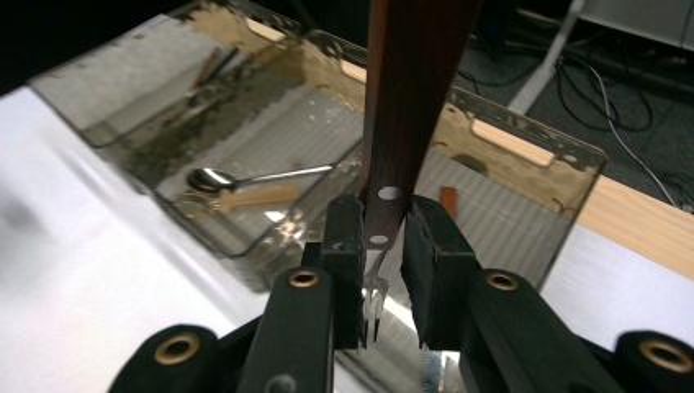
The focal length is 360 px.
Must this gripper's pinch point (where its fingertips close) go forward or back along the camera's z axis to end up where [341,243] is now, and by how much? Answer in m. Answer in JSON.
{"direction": "back", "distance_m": 0.037}

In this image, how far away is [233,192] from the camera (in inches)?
14.52

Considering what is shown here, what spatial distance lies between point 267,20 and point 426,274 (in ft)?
1.53

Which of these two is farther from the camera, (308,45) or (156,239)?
(308,45)

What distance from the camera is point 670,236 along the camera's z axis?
0.33 m

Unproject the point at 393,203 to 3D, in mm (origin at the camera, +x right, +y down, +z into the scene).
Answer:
(12, 2, 93)

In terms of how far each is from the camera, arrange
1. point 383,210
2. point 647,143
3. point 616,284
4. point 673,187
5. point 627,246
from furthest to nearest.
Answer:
point 647,143 > point 673,187 > point 627,246 > point 616,284 > point 383,210

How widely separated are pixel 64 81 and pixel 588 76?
1743 millimetres

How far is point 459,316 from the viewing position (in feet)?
0.24

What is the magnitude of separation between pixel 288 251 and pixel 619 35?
194.4 centimetres

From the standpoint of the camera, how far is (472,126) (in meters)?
0.36

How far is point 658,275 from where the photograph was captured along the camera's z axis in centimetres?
30.9

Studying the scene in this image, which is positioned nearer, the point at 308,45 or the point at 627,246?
the point at 627,246

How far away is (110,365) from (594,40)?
2.03 meters

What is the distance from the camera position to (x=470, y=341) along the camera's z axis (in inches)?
2.78

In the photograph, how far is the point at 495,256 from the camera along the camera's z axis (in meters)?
0.32

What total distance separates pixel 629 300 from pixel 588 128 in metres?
1.25

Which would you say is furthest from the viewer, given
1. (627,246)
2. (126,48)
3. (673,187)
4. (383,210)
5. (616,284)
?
(673,187)

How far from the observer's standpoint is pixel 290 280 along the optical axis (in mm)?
68

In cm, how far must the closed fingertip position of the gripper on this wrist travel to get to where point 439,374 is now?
21.2

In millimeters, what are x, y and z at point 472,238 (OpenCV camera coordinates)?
(118, 40, 335)

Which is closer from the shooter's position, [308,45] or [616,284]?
[616,284]

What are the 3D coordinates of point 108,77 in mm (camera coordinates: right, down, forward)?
(-291, -145, 431)

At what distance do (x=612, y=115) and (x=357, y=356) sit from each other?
1.52 metres

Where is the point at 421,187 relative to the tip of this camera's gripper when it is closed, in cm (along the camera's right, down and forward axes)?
(6.9, -1.6, 25.8)

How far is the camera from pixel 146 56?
45.2cm

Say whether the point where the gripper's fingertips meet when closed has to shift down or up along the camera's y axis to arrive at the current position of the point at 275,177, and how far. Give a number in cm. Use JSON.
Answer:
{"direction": "up", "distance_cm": 2.7}
